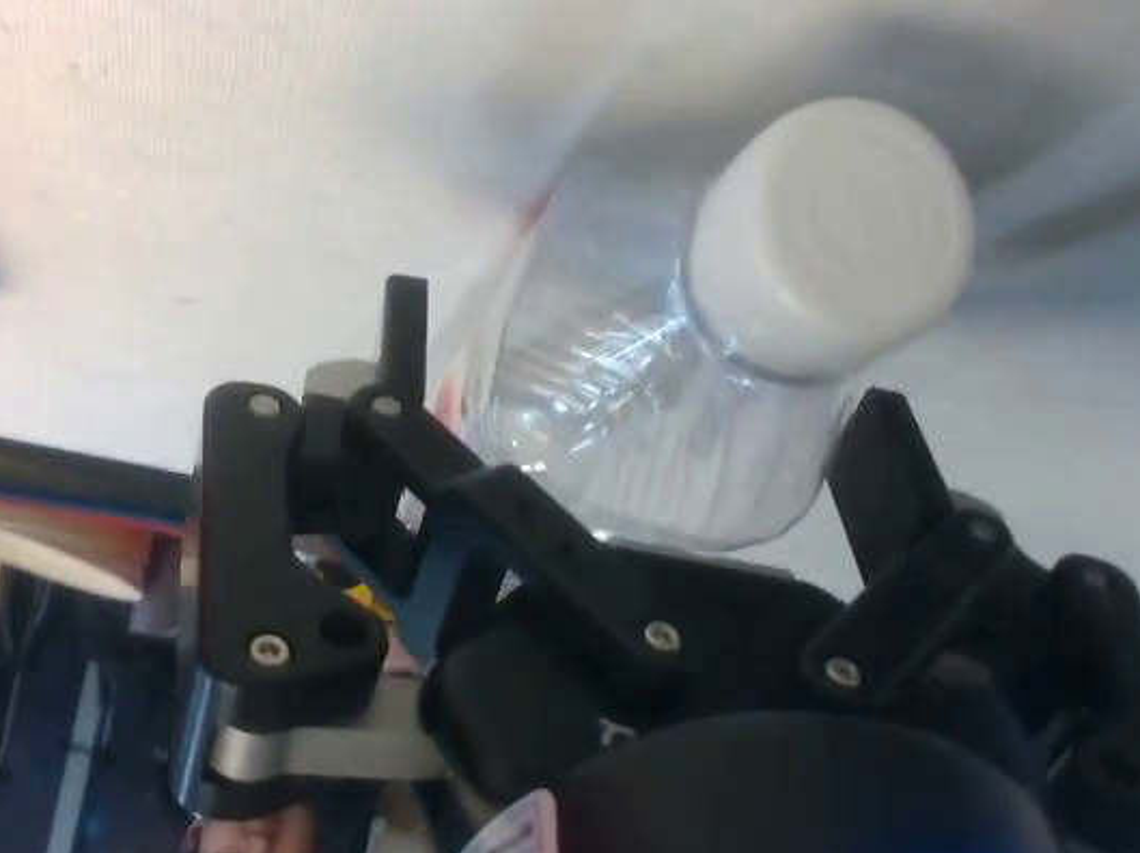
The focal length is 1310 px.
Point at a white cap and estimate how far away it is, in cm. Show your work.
Pixel: (830, 248)
Edge pixels: (760, 134), (897, 340)
Span in the image = √((897 - 760)² + (340 - 134)²) = 247 px
Actual span ≈ 3.1 cm
Depth = focal length × actual span / span in the image = 1310 × 3.1 / 247 = 16.4 cm
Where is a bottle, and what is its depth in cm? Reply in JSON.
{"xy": [759, 281], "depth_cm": 16.2}
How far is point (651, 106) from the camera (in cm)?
21.0
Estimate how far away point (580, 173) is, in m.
0.234
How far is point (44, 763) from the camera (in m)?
4.297
